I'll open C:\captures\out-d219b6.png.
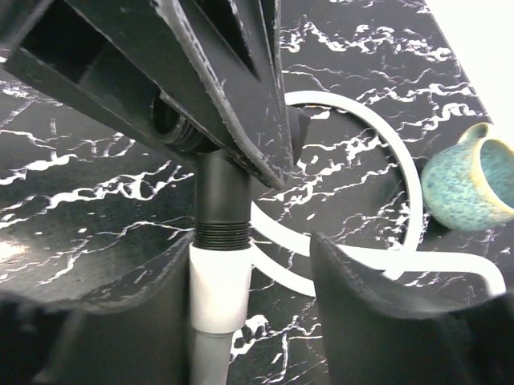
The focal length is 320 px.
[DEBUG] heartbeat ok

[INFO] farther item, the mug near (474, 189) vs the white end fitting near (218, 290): the mug
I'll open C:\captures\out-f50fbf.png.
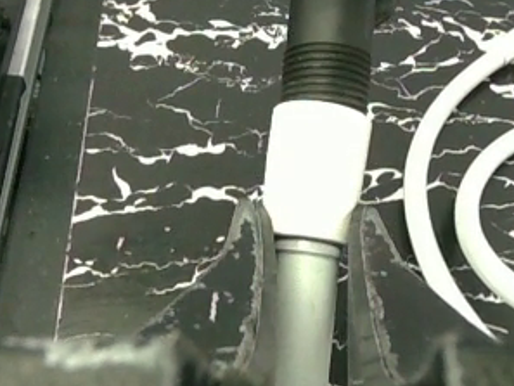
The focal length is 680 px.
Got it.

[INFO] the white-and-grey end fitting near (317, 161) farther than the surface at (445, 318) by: 5.3 centimeters
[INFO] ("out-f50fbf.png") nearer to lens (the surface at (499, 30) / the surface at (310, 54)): the surface at (310, 54)
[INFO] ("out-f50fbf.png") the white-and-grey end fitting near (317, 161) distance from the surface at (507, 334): 26.9 centimeters
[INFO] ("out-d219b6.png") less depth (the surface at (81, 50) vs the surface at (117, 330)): the surface at (117, 330)
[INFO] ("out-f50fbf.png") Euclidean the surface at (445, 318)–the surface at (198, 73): 38.8 centimeters
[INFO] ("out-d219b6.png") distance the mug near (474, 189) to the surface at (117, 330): 37.5 centimeters
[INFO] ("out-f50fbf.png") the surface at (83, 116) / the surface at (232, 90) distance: 9.5 centimeters
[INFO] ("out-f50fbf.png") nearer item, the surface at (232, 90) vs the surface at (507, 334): the surface at (507, 334)
